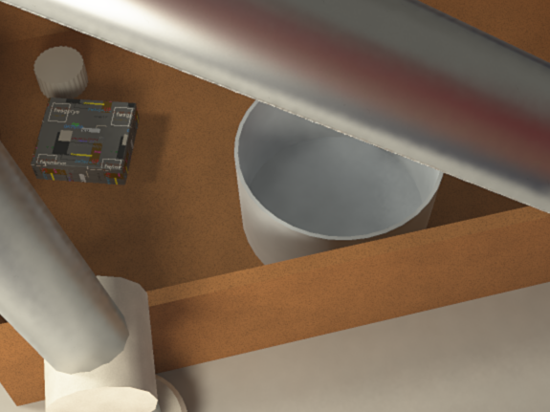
Need the farther of pixel (213,357) and the cap at (61,73) from the camera. Reply in plain English.

The cap at (61,73) is the farther one.

How far away from the viewer does the box at (86,140) sit? Reply in plain English.

Approximately 0.84 m.

Depth comparison between pixel (285,68) and pixel (6,12): which is farther? Reply in plain English.

Farther: pixel (6,12)

Estimate the camera's range to pixel (136,137). Reply in plain English.

Its depth is about 0.87 m.

